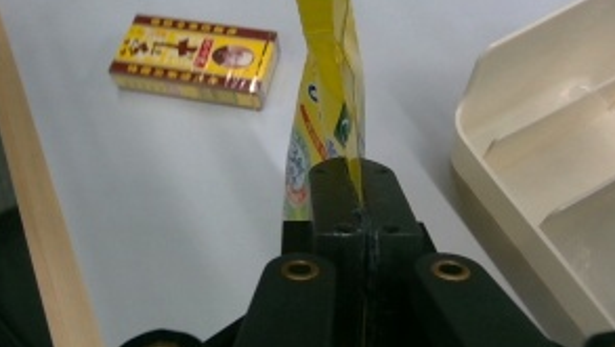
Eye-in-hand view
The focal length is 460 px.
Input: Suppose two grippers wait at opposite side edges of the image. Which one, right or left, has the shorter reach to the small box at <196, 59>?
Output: Left.
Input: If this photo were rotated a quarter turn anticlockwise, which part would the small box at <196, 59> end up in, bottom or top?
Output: Bottom.
